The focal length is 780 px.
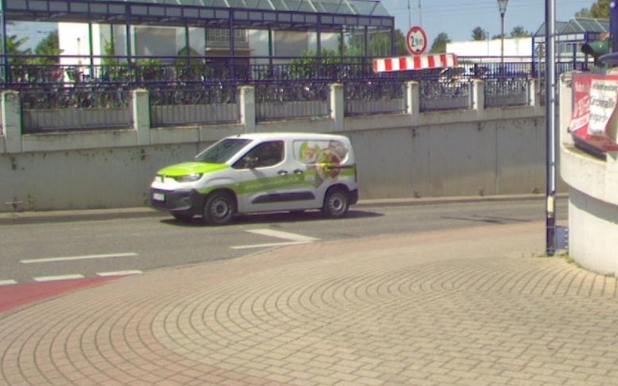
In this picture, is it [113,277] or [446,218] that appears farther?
[446,218]

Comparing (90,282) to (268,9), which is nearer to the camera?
(90,282)

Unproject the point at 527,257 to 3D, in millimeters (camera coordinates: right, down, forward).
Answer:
(2689, 780, 9415)

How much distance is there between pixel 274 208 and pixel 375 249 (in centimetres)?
550

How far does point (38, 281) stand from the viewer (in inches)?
367

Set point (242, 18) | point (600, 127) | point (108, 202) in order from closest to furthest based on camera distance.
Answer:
point (600, 127), point (108, 202), point (242, 18)

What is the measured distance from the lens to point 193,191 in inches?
621

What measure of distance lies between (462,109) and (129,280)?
15.6 meters

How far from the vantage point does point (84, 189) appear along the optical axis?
17.2 meters

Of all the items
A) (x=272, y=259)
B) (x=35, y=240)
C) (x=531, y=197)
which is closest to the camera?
(x=272, y=259)

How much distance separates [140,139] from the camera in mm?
17614

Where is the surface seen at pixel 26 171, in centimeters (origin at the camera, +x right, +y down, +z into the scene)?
(-550, -44, 1657)

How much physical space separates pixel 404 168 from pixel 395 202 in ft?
4.03

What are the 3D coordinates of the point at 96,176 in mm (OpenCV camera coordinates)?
(-4353, -370, 17317)

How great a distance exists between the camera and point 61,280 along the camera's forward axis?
943cm

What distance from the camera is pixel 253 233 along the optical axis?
14624 mm

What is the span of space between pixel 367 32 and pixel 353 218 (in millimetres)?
9712

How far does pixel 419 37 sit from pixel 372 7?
31.3ft

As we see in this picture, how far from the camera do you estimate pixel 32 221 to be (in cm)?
1619

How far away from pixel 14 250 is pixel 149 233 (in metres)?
2.87

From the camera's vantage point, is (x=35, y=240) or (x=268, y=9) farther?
(x=268, y=9)

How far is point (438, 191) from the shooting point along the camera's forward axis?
73.8 feet

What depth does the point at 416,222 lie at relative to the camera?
16722mm
